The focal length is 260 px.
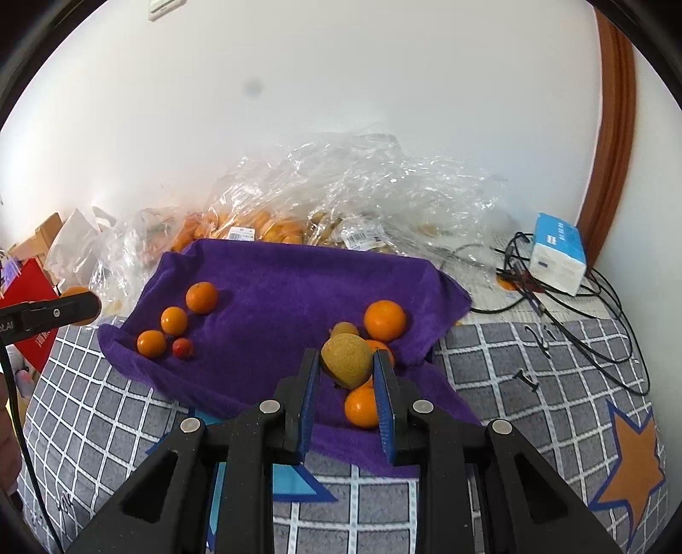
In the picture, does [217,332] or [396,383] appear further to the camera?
[217,332]

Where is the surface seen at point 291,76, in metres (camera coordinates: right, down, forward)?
(-0.082, -0.321, 0.292)

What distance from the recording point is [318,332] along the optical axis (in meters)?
0.256

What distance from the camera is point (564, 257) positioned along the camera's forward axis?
0.860ft

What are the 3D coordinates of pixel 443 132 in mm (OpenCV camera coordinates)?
(150, -242, 331)

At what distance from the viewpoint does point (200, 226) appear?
1.257ft

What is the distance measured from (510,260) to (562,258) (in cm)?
8.7

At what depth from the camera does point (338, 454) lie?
16.4 cm

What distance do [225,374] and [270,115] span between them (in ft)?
1.224

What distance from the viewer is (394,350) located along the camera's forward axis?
0.230 metres

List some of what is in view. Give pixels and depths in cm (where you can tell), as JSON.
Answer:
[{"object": "small red fruit", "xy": [183, 349], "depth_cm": 22.3}, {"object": "rough yellow-brown round fruit", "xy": [346, 362], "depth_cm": 11.1}, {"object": "blanket", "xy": [533, 362], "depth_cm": 21.2}, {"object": "blue-and-white tissue pack", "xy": [558, 255], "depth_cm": 26.8}, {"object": "red bag", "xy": [30, 298]}, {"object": "purple towel", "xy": [277, 285], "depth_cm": 31.1}]

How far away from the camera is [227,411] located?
17.3 cm

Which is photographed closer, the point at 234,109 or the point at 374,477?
the point at 374,477

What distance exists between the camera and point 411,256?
0.291 metres

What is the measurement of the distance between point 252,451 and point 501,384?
22.4cm

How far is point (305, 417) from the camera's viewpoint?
0.076 m

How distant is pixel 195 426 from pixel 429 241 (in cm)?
34.3

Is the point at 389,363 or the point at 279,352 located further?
the point at 279,352
